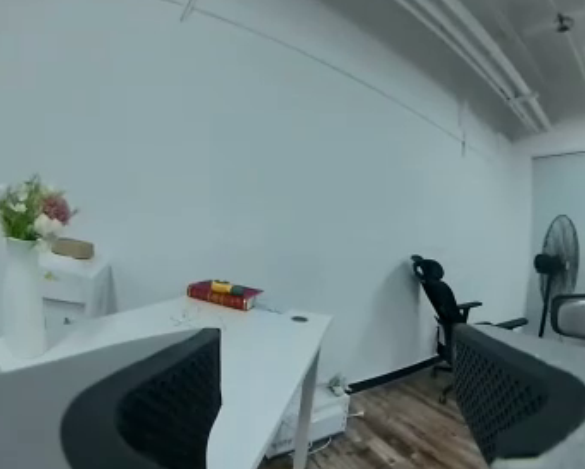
From the camera, how far is point (440,150)?
A: 101 cm B: 385 cm C: 197 cm
C
Hey, which is nearer the camera, point (307,296) or point (194,239)?
A: point (194,239) B: point (307,296)
A
Not the pixel distance, the real one: how far is point (259,167) from point (355,181)?
A: 14 cm B: 30 cm C: 64 cm
C
distance camera point (259,167)
A: 192 cm B: 136 cm
B
Along the optical axis, what's the offset from point (443,255) to point (508,280)?
A: 603 cm B: 68 cm C: 292 cm D: 141 cm
B
Compute the depth of point (355,181) in camera coordinates.
A: 161 cm B: 85 cm
A
